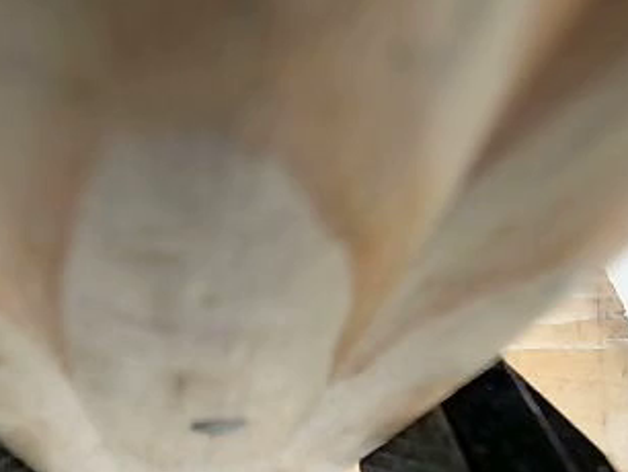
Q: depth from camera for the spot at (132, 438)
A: 6.4 cm.
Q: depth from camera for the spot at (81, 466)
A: 6.9 cm.
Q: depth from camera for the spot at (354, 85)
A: 4.4 cm.
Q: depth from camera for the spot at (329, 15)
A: 4.1 cm.
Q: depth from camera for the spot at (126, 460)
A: 6.8 cm.
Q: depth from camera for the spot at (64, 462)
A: 6.8 cm.
